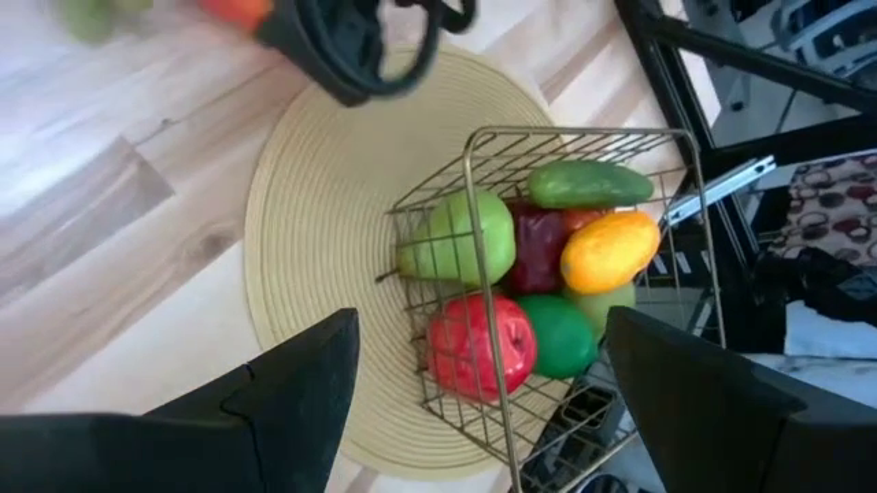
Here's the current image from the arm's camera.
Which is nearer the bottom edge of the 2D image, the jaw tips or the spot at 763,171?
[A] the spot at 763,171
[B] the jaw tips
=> [B]
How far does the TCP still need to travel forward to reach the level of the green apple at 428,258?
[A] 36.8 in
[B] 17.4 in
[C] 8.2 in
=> [C]
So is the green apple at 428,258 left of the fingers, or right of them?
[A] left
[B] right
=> [A]
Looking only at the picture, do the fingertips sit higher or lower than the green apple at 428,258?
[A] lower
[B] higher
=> [A]
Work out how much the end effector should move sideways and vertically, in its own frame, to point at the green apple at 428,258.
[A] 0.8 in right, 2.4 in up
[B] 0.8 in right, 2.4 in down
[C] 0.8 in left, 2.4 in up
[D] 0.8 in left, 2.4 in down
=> [D]
